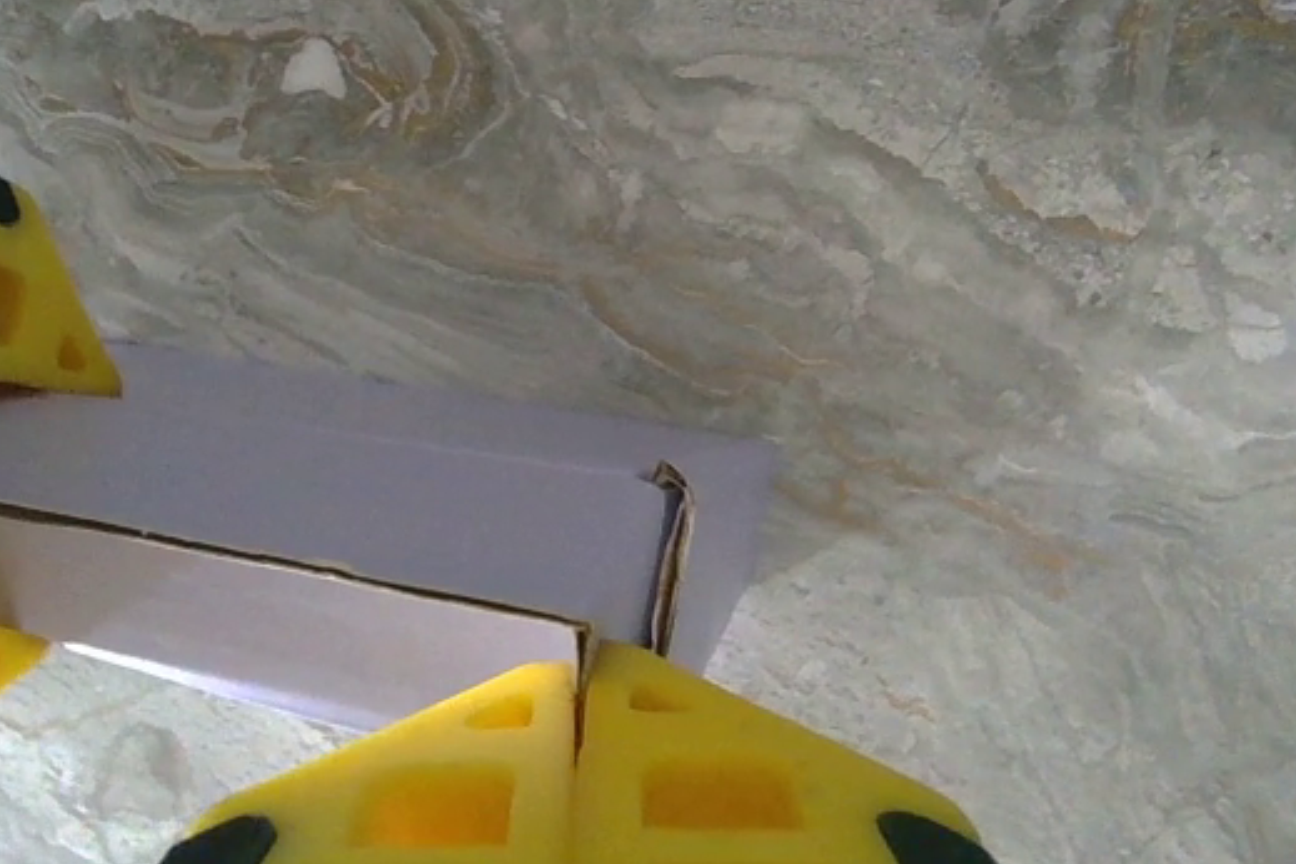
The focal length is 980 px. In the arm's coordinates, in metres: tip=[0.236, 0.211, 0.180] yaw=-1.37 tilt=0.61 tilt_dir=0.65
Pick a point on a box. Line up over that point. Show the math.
Box: at (340, 550)
Where the gripper would land: (757, 537)
Gap right in the image ≈ -0.036 m
Gap up in the image ≈ 0.012 m
Image right, in the arm's axes = (cos(yaw), sin(yaw)) = (cos(-1.37), sin(-1.37)) = (0.199, -0.980)
Image up, in the arm's axes = (-sin(yaw), cos(yaw)) = (0.980, 0.199)
Move = gap right * image right + gap up * image up = -0.036 * (0.199, -0.980) + 0.012 * (0.980, 0.199) = (0.005, 0.038) m
Goal = tip + move = (0.236, 0.211) + (0.005, 0.038) = (0.241, 0.249) m
Length of the move = sqrt(0.005^2 + 0.038^2) = 0.038 m
Lined up before moving (within 0.02 m)? 0.038 >= 0.02, so no
